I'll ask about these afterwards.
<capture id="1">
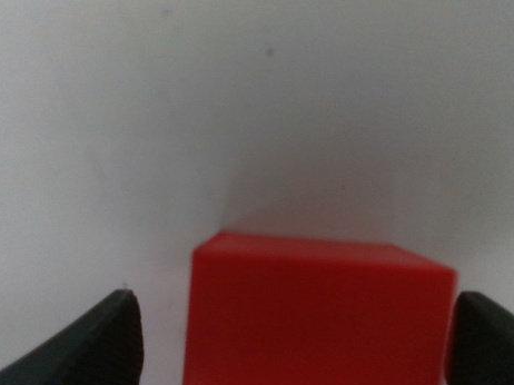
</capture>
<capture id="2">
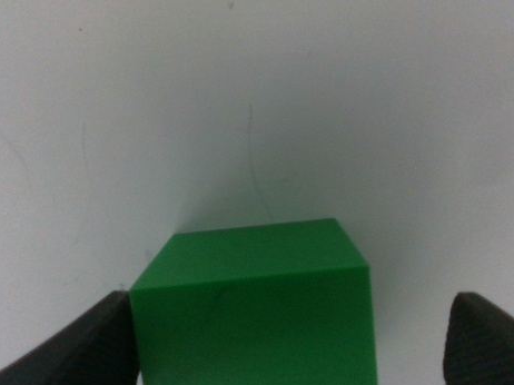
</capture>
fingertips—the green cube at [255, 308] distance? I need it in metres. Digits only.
0.02
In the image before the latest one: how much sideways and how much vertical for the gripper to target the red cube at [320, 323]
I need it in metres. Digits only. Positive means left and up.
[-0.01, 0.01]
